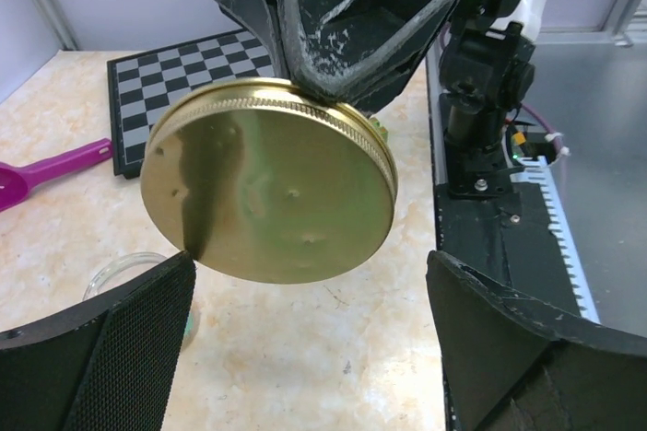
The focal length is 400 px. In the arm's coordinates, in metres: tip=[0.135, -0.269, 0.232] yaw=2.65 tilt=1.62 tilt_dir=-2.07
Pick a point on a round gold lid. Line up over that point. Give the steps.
Round gold lid: at (270, 170)
Going straight down, the gripper lands at: (310, 261)
Offset right in the picture: about -0.005 m
Offset up in the picture: about -0.005 m (measured parallel to the ground, though from here the point appears above the landing spot)
Picture right, in the arm's axes = (cos(yaw), sin(yaw)) = (cos(2.65), sin(2.65)) = (-0.882, 0.472)
Picture up, in the arm's axes = (-sin(yaw), cos(yaw)) = (-0.472, -0.882)
Move = offset right * picture right + offset up * picture up = -0.005 * (-0.882, 0.472) + (-0.005) * (-0.472, -0.882) = (0.007, 0.002) m
Goal = tip + move = (0.135, -0.269) + (0.007, 0.002) = (0.142, -0.267) m
Length of the move = sqrt(0.007^2 + 0.002^2) = 0.007 m
Lined up already (within 0.02 m)? 0.007 < 0.02, so yes
